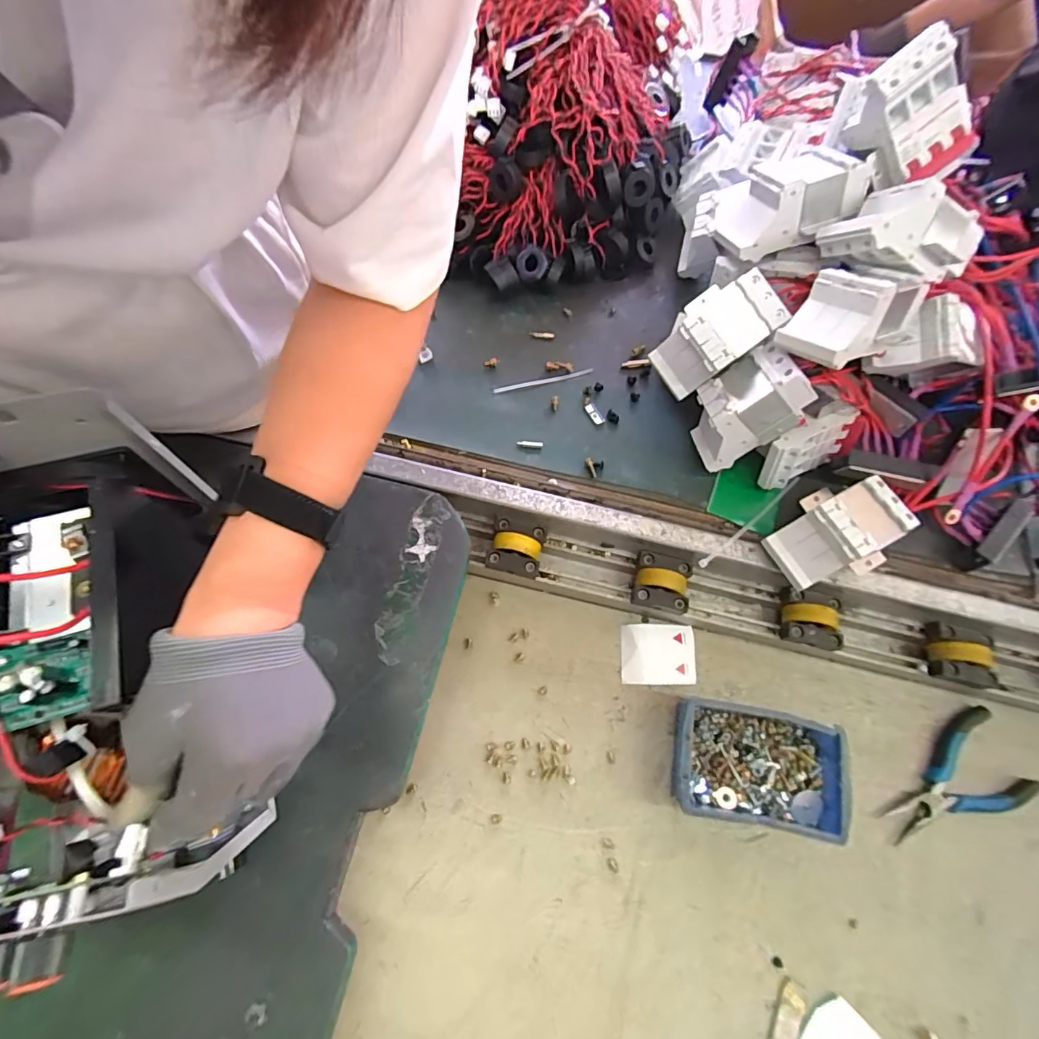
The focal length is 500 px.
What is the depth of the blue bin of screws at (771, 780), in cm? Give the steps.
Endpoints: (672, 750), (849, 786)
True span ≈ 16.2 cm
Span in pixels = √((849 - 672)² + (786 - 750)²) = 181 px
Distance from the camera = focal length · true span / span in pixels = 500 · 16.2 / 181 = 44.8 cm
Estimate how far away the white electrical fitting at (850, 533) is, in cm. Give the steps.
Endpoints: (784, 577), (893, 491)
True span ≈ 12.3 cm
Span in pixels = √((893 - 784)² + (577 - 491)²) = 139 px
Distance from the camera = focal length · true span / span in pixels = 500 · 12.3 / 139 = 44.2 cm
